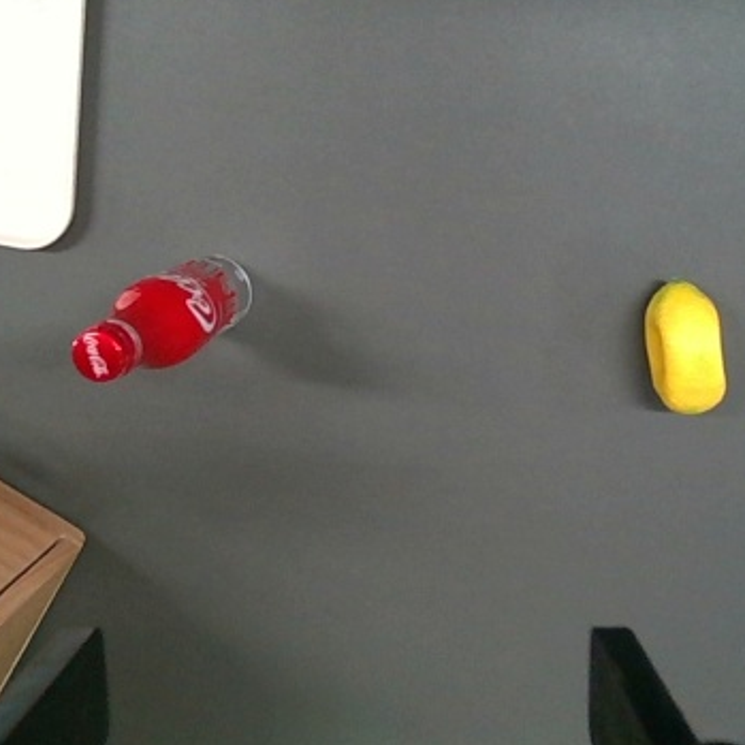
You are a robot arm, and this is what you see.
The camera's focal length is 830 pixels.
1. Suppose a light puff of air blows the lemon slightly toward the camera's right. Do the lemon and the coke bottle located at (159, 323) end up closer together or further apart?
further apart
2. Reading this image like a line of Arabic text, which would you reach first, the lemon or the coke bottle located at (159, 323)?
the lemon
